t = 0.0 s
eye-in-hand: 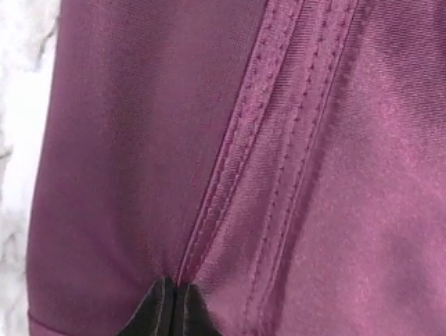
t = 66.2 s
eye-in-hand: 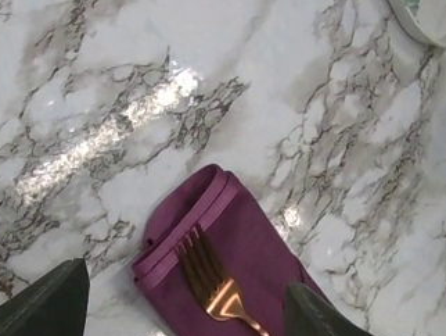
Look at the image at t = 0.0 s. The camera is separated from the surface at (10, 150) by 0.153 meters.
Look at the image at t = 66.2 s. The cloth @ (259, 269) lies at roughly 0.322 meters from the camera.
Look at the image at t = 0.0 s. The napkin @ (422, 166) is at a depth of 0.160 meters.
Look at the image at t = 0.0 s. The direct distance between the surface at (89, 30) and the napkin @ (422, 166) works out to 0.100 meters.
